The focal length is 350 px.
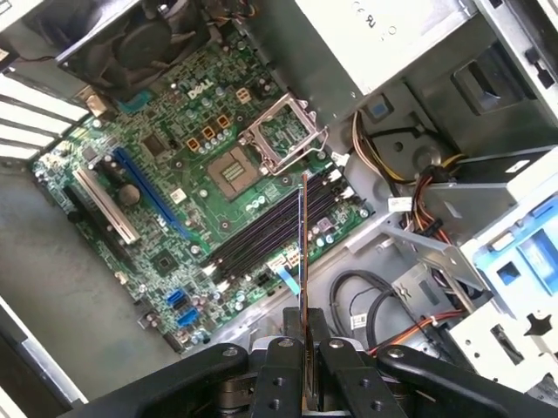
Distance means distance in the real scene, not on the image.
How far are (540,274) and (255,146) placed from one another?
0.243m

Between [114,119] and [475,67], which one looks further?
[114,119]

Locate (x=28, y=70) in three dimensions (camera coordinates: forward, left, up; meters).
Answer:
(0.232, 0.171, 0.096)

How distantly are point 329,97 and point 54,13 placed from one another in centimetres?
17.6

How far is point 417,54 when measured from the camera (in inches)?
7.80

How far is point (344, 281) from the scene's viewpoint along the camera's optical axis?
0.366 meters

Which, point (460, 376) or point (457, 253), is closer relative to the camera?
point (460, 376)

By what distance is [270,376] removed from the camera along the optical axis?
0.091m

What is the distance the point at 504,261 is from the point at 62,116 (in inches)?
14.26

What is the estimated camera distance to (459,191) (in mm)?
261

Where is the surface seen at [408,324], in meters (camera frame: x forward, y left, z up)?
(0.366, -0.138, -0.119)

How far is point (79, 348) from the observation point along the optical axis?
0.829 feet

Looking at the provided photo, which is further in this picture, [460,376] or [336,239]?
[336,239]

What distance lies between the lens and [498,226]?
198 millimetres

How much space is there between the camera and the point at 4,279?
0.235 meters

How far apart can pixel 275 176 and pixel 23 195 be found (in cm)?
23.1

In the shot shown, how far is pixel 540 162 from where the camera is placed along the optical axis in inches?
8.00

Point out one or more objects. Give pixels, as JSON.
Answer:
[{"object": "ram", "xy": [303, 253]}]
